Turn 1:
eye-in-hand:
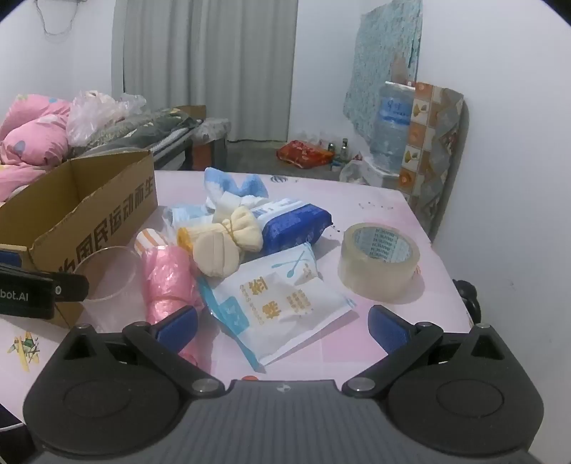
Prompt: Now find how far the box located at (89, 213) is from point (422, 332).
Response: approx. 33.4 centimetres

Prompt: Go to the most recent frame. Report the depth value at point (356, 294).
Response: approx. 30.7 centimetres

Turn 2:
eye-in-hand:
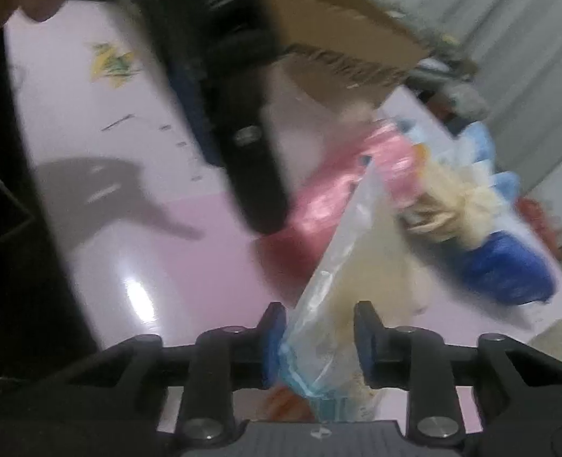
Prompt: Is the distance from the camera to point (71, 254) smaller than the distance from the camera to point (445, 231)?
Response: yep

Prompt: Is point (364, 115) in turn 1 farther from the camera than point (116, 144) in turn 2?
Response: yep

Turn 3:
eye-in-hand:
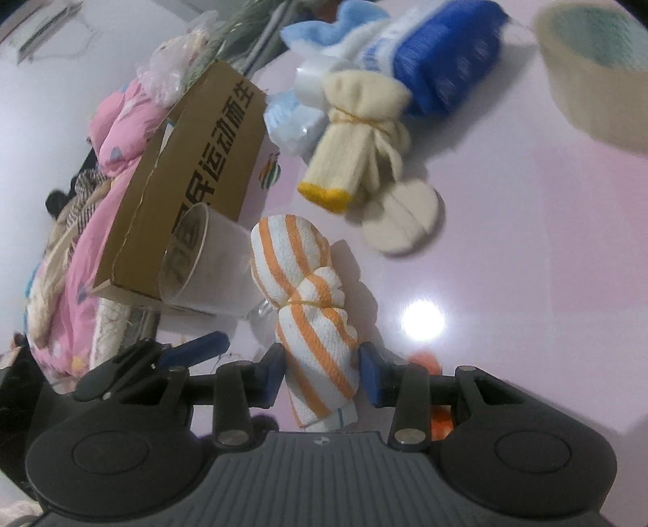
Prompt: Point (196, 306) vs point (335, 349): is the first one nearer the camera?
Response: nope

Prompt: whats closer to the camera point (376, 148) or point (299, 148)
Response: point (376, 148)

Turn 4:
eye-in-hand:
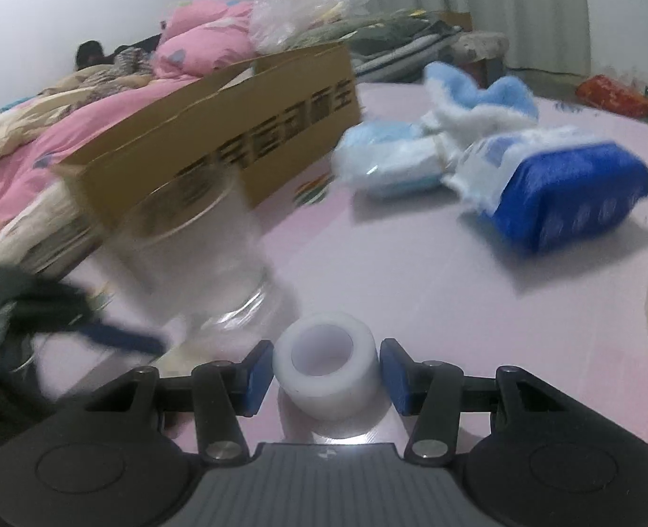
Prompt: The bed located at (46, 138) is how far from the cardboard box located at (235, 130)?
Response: approx. 50.4 centimetres

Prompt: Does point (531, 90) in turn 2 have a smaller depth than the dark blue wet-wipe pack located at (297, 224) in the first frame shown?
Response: nope

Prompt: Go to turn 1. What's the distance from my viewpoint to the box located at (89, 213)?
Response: approx. 25.3 centimetres

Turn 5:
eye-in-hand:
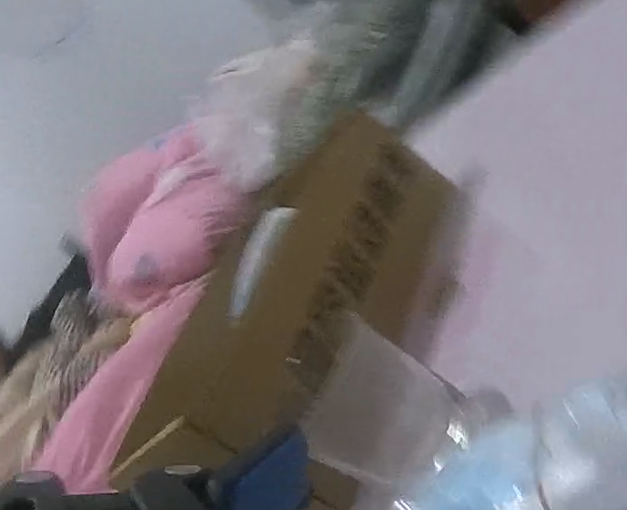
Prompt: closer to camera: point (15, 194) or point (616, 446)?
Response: point (616, 446)

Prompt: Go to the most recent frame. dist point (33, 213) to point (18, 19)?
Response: approx. 108.1 centimetres

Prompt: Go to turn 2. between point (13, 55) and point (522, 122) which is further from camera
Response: point (522, 122)

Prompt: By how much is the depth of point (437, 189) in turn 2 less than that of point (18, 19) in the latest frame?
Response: 277.0 centimetres

